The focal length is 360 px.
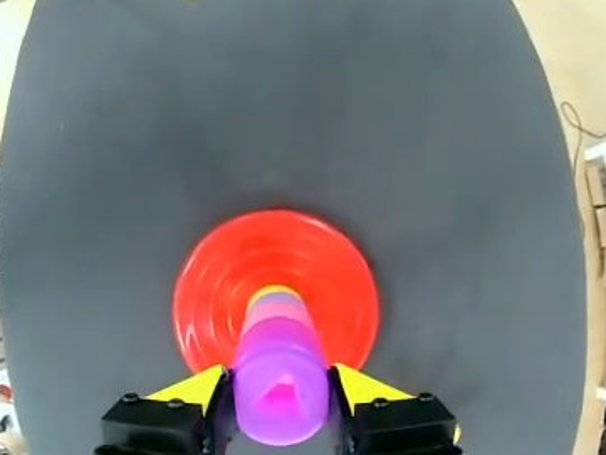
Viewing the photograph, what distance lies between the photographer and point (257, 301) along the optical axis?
9.47 inches

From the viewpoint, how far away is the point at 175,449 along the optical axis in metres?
0.076

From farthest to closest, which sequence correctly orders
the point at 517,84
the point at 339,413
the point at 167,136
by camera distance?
the point at 517,84, the point at 167,136, the point at 339,413

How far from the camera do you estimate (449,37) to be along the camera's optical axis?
339mm

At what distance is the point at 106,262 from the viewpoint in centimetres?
28.4

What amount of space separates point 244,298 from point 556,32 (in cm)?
195.0

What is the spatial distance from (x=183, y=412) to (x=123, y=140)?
28.4cm

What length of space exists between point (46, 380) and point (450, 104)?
1.638ft

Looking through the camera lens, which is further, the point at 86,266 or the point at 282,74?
the point at 282,74

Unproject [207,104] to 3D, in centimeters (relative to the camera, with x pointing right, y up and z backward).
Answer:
(-8.8, 11.5, -30.8)

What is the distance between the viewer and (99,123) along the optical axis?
0.977ft

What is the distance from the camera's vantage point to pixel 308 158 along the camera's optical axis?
0.310m

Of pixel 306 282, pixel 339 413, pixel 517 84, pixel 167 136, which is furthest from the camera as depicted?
pixel 517 84

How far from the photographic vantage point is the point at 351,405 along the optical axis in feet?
0.328

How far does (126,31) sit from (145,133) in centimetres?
13.7

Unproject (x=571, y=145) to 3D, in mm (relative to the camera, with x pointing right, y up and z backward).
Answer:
(1135, 361, -1156)

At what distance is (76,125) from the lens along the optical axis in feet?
0.970

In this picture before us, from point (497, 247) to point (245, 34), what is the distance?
33.0 cm

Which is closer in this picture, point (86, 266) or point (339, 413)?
point (339, 413)

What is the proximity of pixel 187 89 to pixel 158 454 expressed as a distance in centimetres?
31.1

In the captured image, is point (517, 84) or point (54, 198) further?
point (517, 84)

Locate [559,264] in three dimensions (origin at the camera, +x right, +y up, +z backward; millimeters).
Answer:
(288, -38, -321)

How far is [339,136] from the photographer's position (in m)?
0.315
